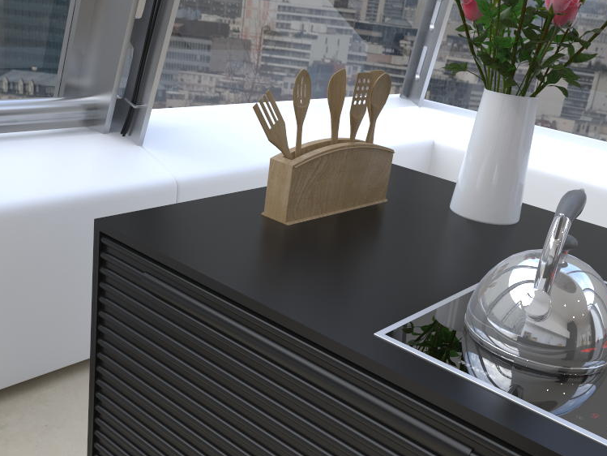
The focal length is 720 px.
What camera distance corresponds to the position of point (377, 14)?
366cm

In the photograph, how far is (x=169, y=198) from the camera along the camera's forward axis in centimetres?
243

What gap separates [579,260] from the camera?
1.07 metres

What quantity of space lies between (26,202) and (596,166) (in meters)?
2.51

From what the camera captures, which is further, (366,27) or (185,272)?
(366,27)

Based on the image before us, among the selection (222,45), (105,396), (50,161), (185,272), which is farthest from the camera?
(222,45)

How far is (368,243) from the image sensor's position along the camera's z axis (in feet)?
4.61

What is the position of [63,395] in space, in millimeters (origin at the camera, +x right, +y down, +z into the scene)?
(-762, 531, 2250)

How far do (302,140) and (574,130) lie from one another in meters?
1.55

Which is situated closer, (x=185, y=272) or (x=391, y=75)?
(x=185, y=272)

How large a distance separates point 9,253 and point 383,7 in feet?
7.80

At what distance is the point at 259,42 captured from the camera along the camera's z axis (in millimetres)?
3150

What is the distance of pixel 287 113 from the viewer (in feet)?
11.0

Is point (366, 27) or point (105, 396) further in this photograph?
point (366, 27)

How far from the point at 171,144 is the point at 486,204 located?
1369mm

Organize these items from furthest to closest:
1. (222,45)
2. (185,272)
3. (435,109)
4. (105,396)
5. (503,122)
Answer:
(435,109) → (222,45) → (503,122) → (105,396) → (185,272)

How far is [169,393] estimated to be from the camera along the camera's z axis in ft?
4.26

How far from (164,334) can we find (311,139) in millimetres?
1983

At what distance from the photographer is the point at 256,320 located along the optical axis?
1.11m

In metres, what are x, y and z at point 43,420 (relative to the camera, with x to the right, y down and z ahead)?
(-0.78, 0.58, 2.12)

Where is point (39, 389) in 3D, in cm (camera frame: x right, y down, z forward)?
(-84, 52, 226)

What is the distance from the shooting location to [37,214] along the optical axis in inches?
81.0

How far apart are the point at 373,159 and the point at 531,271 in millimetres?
645
